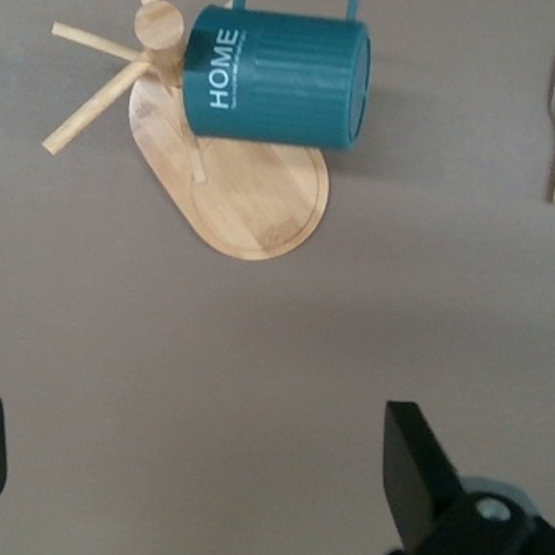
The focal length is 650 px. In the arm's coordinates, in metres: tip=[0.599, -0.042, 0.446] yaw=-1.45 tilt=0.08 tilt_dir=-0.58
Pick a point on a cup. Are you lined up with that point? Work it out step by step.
Cup: pixel (279, 80)
Going straight down, the gripper lands at: (199, 251)
Gap right in the image ≈ 0.048 m
Gap up in the image ≈ 0.121 m
Image right, in the arm's axes = (cos(yaw), sin(yaw)) = (cos(-1.45), sin(-1.45)) = (0.121, -0.993)
Image up, in the arm's axes = (-sin(yaw), cos(yaw)) = (0.993, 0.121)
Move = gap right · image right + gap up · image up = 0.048 · (0.121, -0.993) + 0.121 · (0.993, 0.121) = (0.126, -0.033) m
Target = tip + move = (0.599, -0.042) + (0.126, -0.033) = (0.725, -0.075) m
Distance to move = √(0.126² + (-0.033)²) = 0.130 m
Lined up (within 0.02 m)? 0.130 ≥ 0.02, so no
